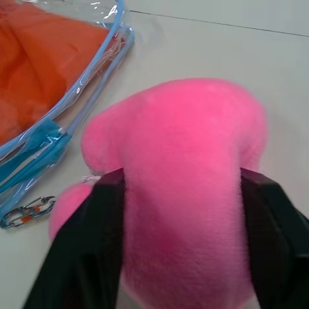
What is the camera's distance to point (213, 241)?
7.3 centimetres

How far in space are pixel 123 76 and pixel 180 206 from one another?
0.481 ft

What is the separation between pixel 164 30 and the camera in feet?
0.736

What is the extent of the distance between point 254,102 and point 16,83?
15.6 centimetres

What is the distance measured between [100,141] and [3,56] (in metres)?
0.135

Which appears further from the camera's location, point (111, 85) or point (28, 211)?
point (111, 85)

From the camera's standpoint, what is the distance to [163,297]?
7.8 centimetres

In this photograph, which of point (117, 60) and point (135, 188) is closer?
point (135, 188)

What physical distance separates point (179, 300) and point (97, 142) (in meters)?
0.070

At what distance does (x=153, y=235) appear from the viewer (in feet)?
0.259

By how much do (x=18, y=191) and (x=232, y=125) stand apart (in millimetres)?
125

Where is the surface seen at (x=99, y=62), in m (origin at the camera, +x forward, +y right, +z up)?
(0.182, -0.039, 0.066)

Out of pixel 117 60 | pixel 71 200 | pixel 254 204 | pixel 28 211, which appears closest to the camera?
pixel 254 204

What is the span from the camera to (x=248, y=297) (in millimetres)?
76

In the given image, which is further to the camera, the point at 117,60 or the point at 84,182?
the point at 117,60

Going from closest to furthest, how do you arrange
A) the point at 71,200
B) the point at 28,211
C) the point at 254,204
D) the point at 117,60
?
the point at 254,204 < the point at 71,200 < the point at 28,211 < the point at 117,60

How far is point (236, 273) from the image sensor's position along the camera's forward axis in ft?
0.240

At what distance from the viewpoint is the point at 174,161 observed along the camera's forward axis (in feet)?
0.264

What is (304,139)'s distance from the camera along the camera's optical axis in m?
0.135

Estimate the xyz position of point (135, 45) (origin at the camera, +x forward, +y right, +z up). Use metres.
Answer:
(0.217, -0.016, 0.093)

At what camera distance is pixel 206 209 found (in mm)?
75

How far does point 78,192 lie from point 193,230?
0.051 metres

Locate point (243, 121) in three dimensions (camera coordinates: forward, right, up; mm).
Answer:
(94, 33, 12)
